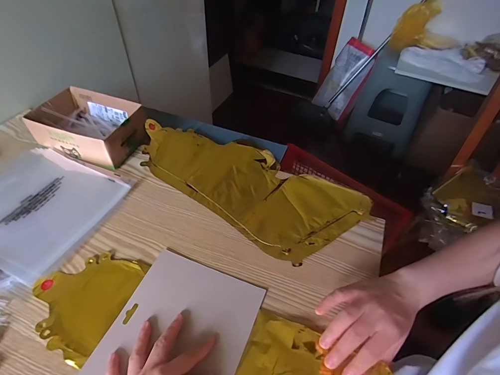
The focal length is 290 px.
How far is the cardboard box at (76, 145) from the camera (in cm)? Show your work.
Edges: (31, 110), (144, 142)
Actual span ≈ 23.0 cm
Span in the image = sqrt((144 - 31)^2 + (142 - 110)^2) = 117 px
Distance = focal length * actual span / span in the image = 290 * 23.0 / 117 = 57.0 cm
